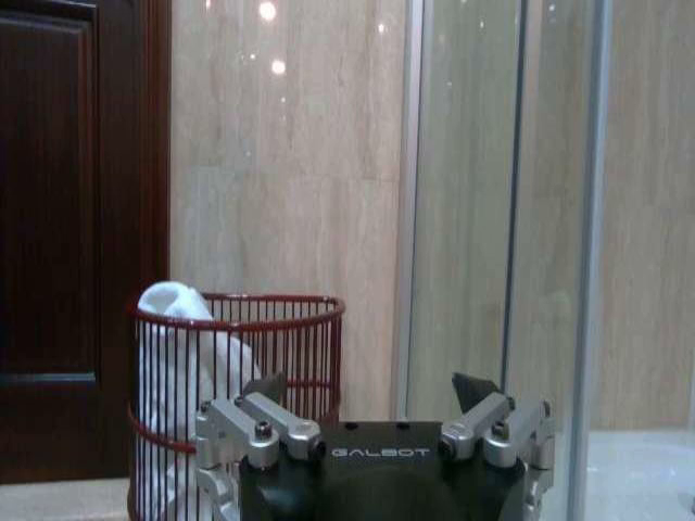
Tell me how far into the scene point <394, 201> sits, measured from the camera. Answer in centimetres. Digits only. 82.1
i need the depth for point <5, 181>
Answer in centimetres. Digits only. 79.3
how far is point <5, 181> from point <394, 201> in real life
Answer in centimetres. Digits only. 88.6
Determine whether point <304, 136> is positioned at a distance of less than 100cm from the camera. Yes.
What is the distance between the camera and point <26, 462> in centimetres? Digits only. 84.0
